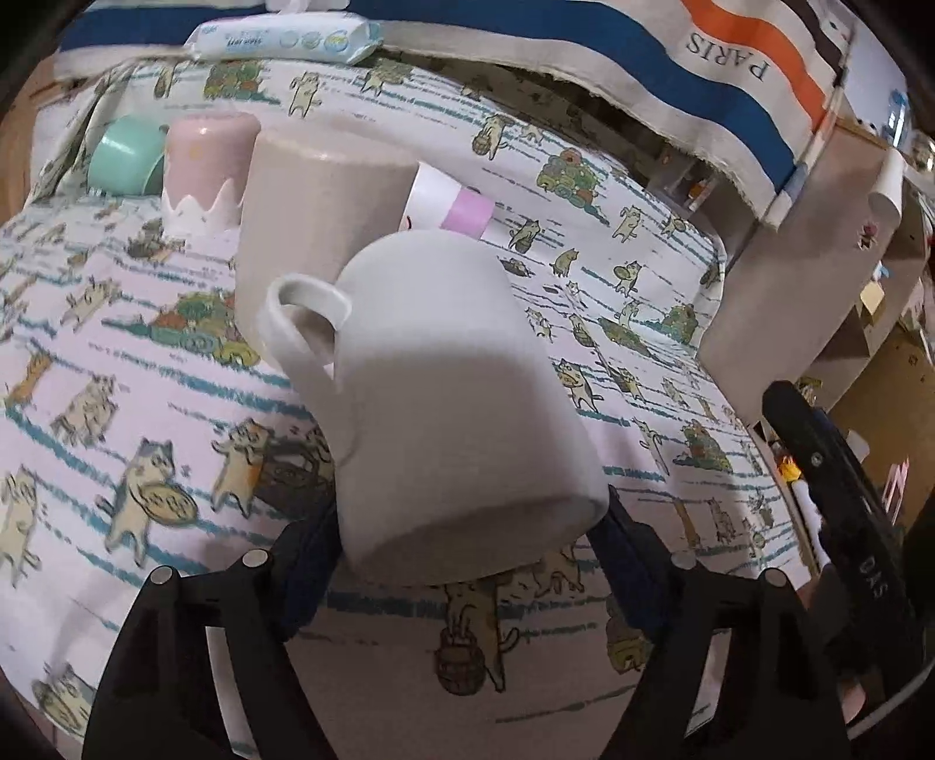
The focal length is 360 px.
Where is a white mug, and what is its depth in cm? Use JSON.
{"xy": [445, 398], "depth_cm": 8.3}
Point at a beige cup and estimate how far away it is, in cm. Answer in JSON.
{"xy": [304, 228], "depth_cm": 11.4}
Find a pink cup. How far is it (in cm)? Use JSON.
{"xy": [205, 170], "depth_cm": 17.3}
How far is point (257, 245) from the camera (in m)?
0.125
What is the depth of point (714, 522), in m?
0.211
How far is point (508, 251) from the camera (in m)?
0.406
